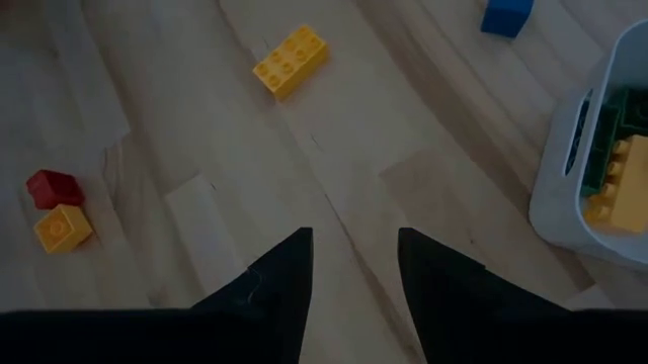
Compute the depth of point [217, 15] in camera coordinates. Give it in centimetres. Roughly 34 centimetres.
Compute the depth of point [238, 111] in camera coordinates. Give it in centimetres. Roughly 31 centimetres.
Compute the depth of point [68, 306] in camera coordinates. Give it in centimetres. Roughly 30 centimetres.
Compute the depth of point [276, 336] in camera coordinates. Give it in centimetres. Roughly 6 centimetres.
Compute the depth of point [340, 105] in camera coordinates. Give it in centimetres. Roughly 29 centimetres.
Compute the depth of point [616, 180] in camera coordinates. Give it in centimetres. Roughly 22 centimetres.
